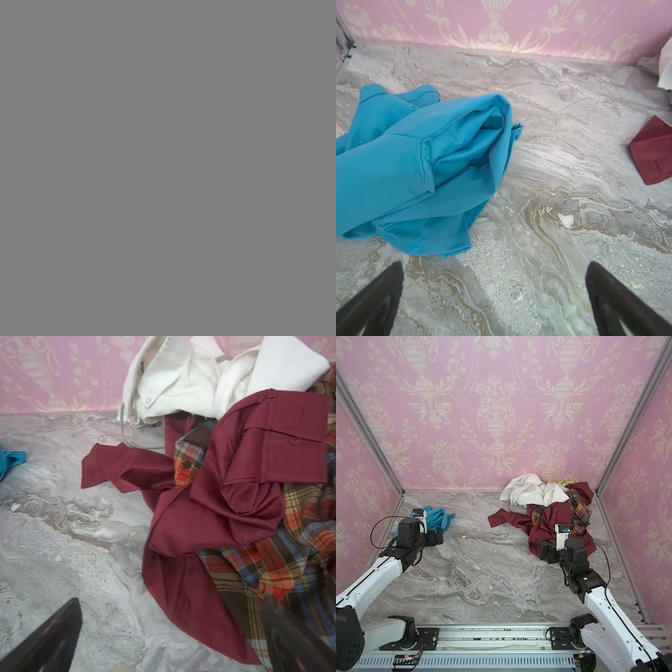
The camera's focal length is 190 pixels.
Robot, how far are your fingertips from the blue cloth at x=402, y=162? My estimate: 14.1 cm.
